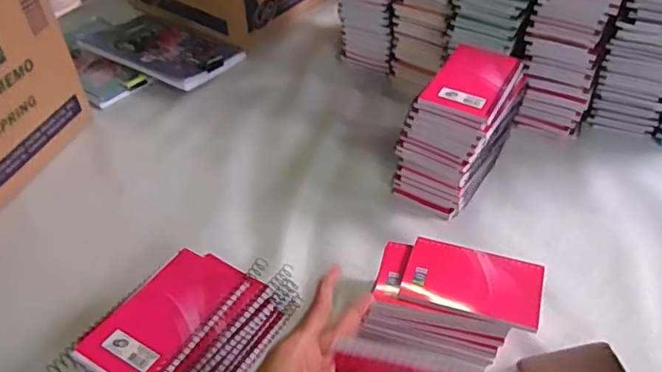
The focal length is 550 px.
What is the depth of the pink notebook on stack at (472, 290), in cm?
53.8
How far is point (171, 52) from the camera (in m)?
0.88
